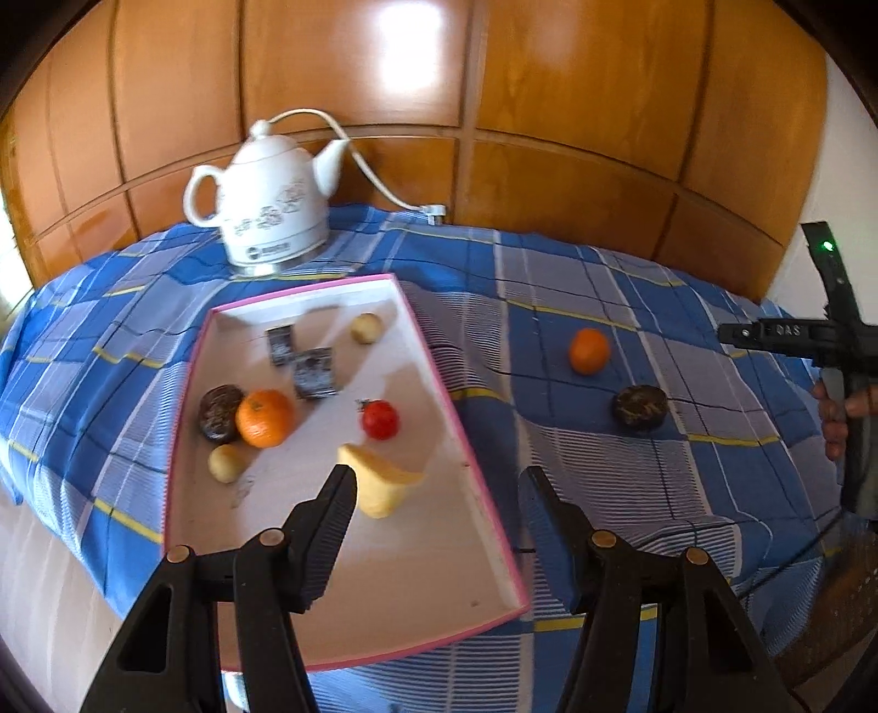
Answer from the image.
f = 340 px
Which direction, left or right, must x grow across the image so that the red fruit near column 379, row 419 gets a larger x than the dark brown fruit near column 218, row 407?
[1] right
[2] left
[1] right
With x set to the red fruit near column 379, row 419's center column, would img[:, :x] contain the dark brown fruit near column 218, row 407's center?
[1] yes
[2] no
[1] yes
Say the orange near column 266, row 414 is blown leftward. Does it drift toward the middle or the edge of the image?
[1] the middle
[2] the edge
[2] the edge
